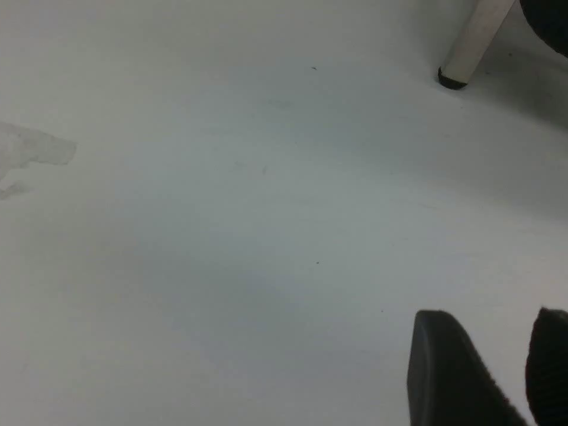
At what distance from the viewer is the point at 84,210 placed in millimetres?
246

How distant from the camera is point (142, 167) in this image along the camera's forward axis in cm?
27.2

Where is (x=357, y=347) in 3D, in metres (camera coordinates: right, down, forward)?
(0.032, 0.059, 0.233)

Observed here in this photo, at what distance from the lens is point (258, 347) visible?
221 mm

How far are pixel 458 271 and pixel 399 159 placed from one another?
8.4 centimetres

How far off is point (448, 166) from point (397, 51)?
0.132m

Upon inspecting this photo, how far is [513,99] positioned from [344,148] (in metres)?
0.181

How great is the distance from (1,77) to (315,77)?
0.192m

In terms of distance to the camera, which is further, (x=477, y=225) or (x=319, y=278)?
(x=477, y=225)

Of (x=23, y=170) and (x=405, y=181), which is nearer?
(x=23, y=170)

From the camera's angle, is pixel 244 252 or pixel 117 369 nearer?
pixel 117 369

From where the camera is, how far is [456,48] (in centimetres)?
37.9

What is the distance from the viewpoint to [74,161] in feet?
0.865

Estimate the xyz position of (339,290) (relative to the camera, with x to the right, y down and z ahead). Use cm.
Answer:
(2.6, 3.6, 25.1)

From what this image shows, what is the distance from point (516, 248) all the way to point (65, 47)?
0.942 feet

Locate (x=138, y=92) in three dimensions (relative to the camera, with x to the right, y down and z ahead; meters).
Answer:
(-0.084, -0.070, 0.311)

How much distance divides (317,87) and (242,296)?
0.178 m

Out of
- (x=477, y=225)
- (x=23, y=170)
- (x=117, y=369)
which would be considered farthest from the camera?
(x=477, y=225)

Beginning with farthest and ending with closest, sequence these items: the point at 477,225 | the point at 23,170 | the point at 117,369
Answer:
the point at 477,225
the point at 23,170
the point at 117,369

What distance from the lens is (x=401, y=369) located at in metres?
0.230

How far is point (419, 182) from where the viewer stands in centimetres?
31.9

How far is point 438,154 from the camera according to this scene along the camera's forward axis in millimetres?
343

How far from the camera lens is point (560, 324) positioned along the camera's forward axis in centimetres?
10.7
